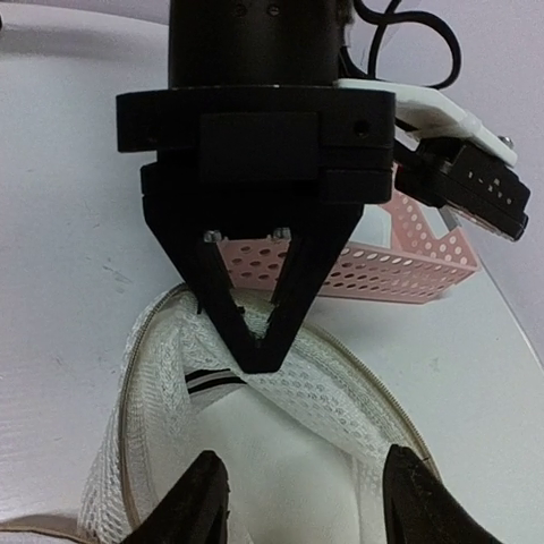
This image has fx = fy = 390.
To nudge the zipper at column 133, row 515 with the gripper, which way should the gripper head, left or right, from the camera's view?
left
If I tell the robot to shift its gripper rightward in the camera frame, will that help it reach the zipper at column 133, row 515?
no
